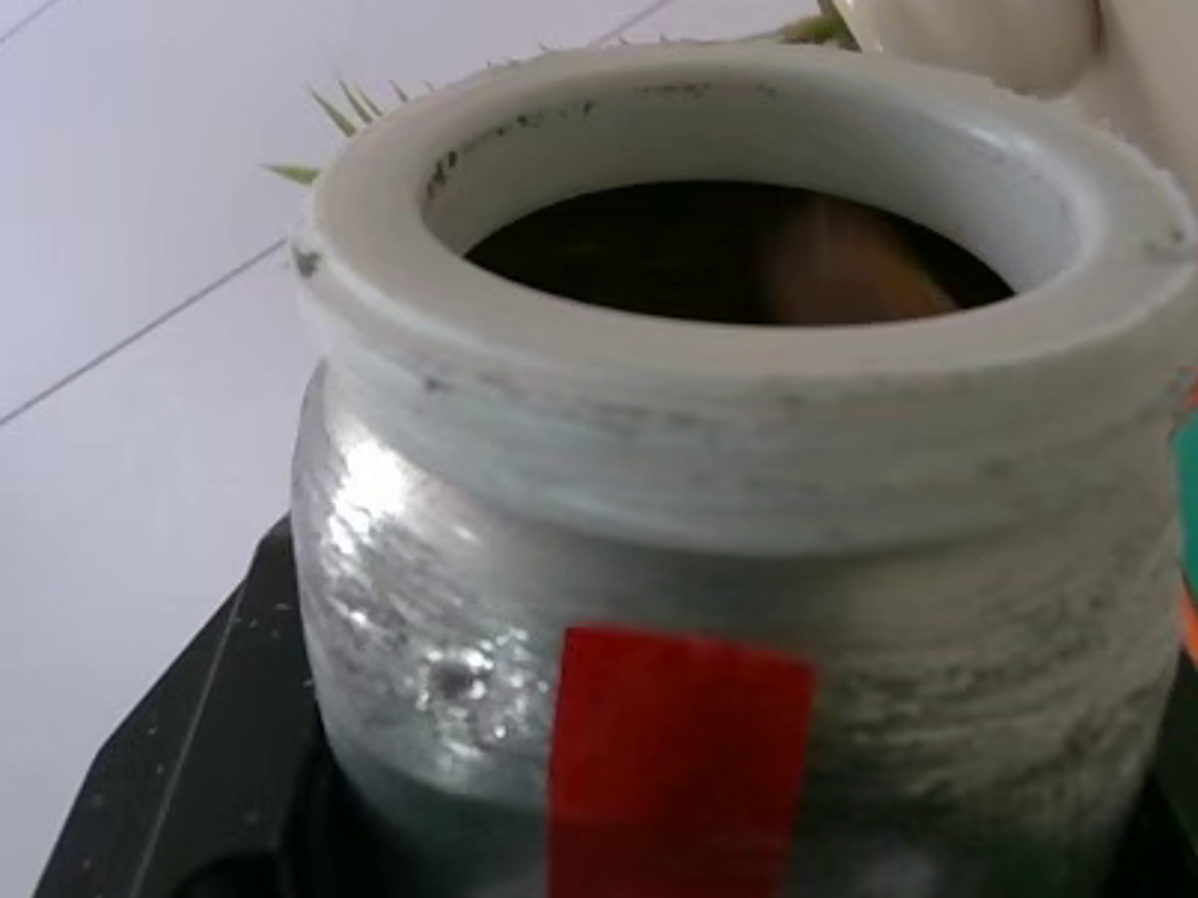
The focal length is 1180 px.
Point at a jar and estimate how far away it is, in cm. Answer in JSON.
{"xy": [925, 504], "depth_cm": 5.2}
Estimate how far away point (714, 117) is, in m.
0.068
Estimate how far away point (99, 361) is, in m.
0.761
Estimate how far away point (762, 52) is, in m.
0.068
